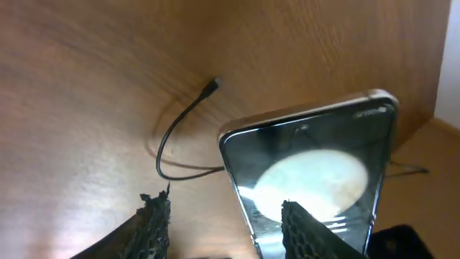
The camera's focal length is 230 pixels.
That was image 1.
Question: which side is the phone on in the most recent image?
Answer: Right.

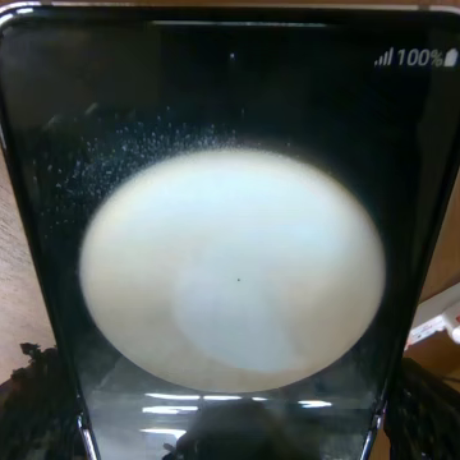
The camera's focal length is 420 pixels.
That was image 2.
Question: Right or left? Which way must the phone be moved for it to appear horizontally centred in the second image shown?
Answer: Left.

